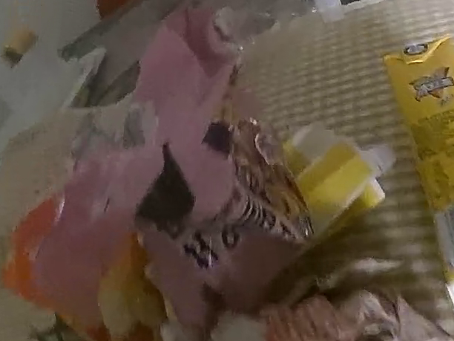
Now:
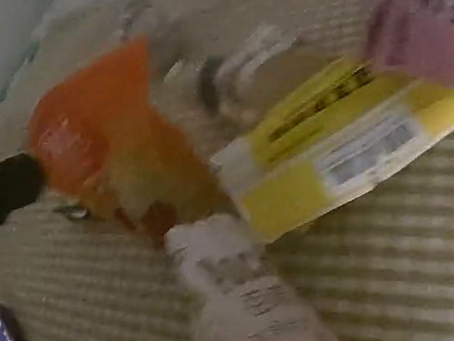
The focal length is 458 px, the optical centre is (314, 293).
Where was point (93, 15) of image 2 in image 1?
[46, 133]
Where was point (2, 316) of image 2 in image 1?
out of view
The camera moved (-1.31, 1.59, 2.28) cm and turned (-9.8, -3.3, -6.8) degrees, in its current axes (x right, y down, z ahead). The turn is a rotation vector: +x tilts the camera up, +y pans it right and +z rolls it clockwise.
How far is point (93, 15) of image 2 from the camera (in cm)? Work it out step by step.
Same point in image 1: (46, 133)
Lens distortion: too large to triangulate
Depth by eye ≈ 39.6 cm
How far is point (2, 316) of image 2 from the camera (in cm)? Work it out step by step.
Same point in image 1: out of view, so can't triangulate
Depth by eye ≈ 32.2 cm
